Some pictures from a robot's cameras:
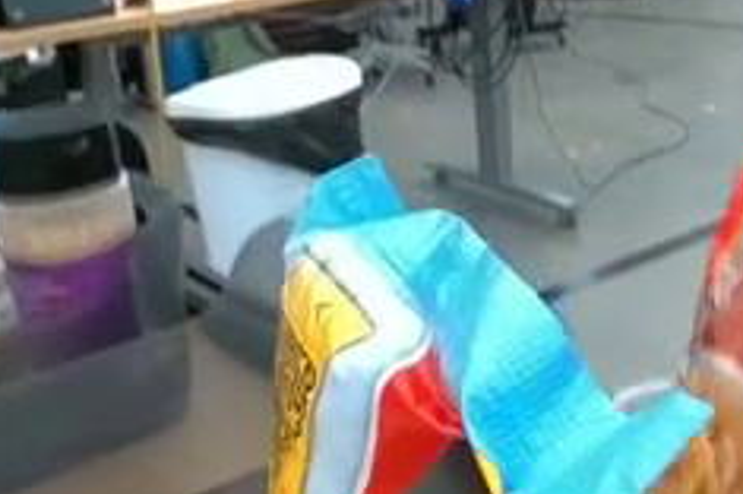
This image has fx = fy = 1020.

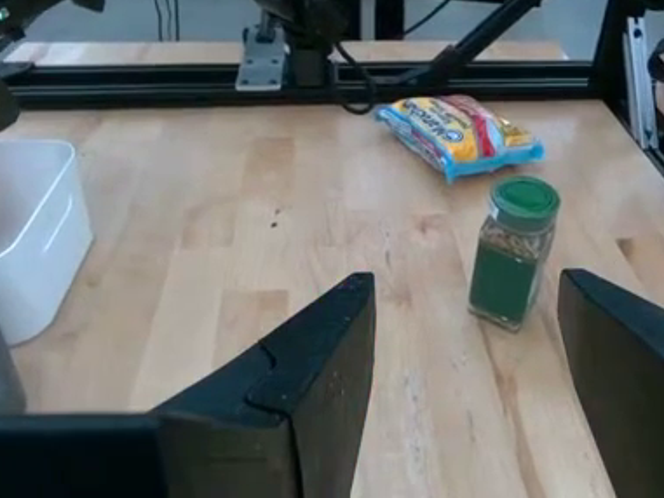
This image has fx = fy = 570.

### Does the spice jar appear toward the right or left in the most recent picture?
right

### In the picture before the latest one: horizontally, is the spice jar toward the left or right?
left

